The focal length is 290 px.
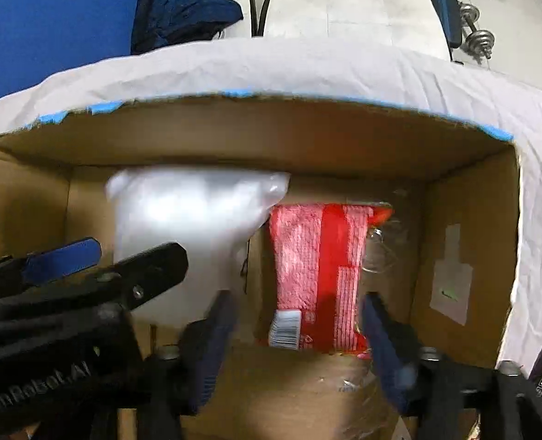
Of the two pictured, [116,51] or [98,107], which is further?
[116,51]

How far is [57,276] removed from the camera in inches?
5.24

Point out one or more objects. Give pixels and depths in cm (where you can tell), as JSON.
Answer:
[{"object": "white zip bag", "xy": [189, 215], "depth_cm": 15.7}, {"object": "red snack packet", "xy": [323, 266], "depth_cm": 16.0}, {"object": "open cardboard box", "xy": [253, 141], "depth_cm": 13.7}, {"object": "blue mat", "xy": [45, 31]}]

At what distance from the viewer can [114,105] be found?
0.102 meters

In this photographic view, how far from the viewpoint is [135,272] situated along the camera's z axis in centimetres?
9.4

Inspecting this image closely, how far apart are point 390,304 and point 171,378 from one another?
162mm

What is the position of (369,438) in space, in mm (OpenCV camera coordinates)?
(79, 187, 178)

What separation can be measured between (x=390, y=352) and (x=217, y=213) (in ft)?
0.377

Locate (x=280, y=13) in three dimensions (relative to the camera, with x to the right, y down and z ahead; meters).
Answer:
(0.011, -0.477, 0.532)

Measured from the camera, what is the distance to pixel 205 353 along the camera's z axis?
0.250ft

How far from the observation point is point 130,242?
162 millimetres

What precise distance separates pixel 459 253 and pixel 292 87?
16.1cm

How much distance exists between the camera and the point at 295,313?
165 mm

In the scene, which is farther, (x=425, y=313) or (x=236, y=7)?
(x=236, y=7)

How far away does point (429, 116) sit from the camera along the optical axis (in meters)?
0.083

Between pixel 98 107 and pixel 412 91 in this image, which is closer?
pixel 98 107

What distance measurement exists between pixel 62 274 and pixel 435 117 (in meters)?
0.203

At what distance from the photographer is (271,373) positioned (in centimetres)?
19.8
